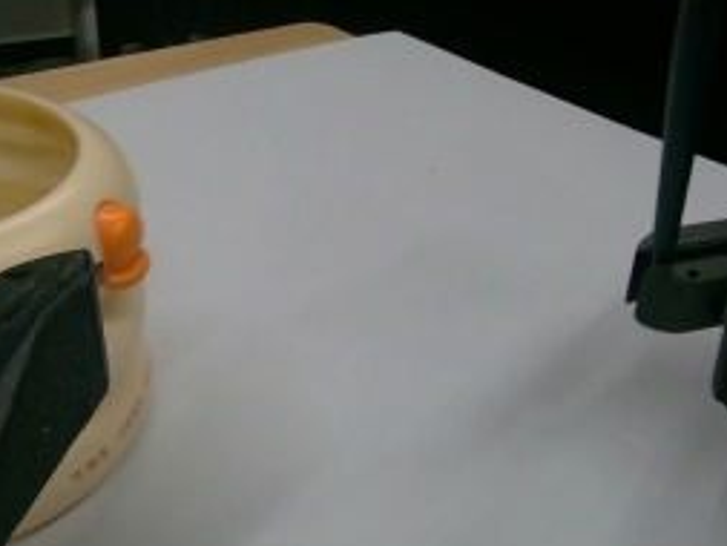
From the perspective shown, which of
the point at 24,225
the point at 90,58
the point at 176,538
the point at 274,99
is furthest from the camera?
the point at 90,58

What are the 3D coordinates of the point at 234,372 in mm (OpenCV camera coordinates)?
(-49, 37, 236)

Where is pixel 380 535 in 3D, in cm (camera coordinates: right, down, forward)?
(0.5, 8.1, 19.7)

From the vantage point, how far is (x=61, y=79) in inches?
17.45

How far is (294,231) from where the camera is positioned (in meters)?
0.31

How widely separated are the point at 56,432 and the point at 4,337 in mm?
15

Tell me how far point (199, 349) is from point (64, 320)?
0.550 feet

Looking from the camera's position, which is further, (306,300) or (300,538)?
(306,300)

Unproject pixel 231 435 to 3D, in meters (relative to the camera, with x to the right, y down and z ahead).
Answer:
(-0.045, 0.055, 0.215)

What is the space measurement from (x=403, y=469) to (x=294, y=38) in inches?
19.21

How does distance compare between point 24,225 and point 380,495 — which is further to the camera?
point 380,495

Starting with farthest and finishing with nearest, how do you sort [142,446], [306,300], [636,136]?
[636,136] → [306,300] → [142,446]

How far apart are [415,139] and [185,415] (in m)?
0.26

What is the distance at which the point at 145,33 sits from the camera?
2.13 m

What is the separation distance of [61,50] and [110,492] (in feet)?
5.96

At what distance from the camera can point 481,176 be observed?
1.288 feet

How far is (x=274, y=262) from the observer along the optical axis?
29.1 centimetres

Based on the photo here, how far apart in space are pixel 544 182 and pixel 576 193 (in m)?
0.02

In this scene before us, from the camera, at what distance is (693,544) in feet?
0.70

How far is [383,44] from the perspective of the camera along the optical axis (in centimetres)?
56.1

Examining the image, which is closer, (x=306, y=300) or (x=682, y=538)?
(x=682, y=538)

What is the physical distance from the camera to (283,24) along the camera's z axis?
1.40 m

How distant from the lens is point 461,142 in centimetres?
42.4
